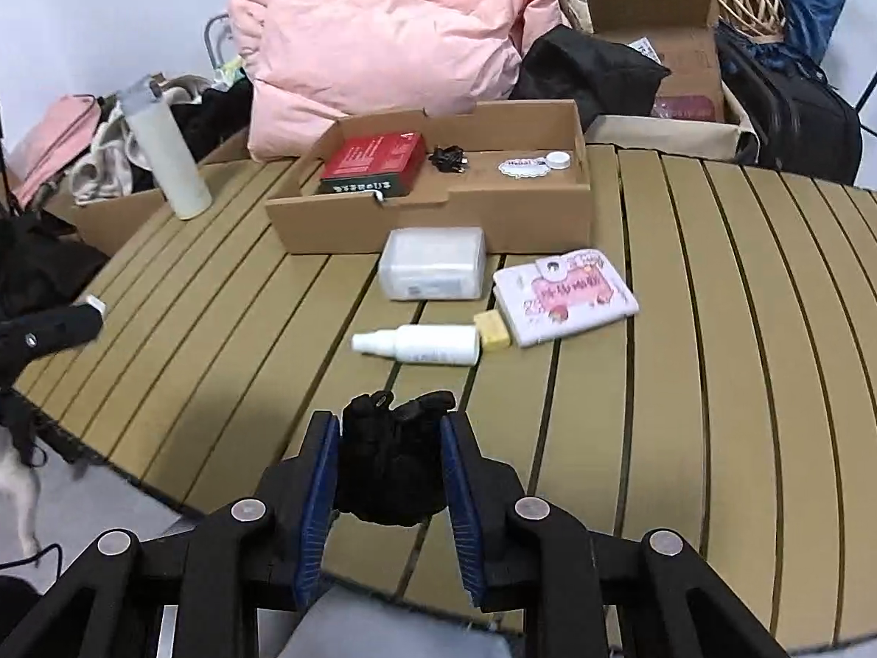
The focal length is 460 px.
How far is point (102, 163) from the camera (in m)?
0.792
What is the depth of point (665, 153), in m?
0.469
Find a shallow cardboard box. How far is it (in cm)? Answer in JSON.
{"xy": [542, 214], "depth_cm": 35.9}
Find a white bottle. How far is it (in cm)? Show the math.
Position in the image: (407, 343)
Opposite edges: (351, 343), (479, 345)
Apparent size = √((479 - 351)² + (345 - 343)²) = 128 px
Real size ≈ 9.9 cm
Distance from the camera = focal length · real size / apparent size = 460 · 9.9 / 128 = 35.6 cm
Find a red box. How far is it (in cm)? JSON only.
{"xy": [387, 161], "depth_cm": 50.5}
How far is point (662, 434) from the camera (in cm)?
25.1
